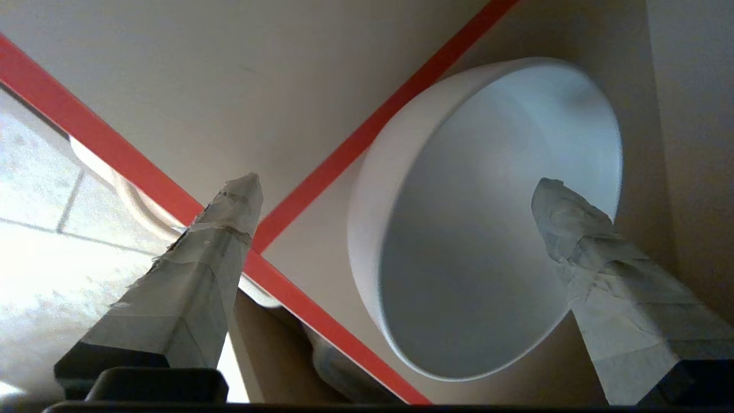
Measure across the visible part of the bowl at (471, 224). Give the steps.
Physical span ≈ 10.4 cm
Opposite edges: (404, 362), (551, 60)
Span in the image = sqrt((551 - 404)^2 + (362 - 60)^2) = 336 px
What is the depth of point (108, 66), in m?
0.11
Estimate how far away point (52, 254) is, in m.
0.53
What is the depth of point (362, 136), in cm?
15.7
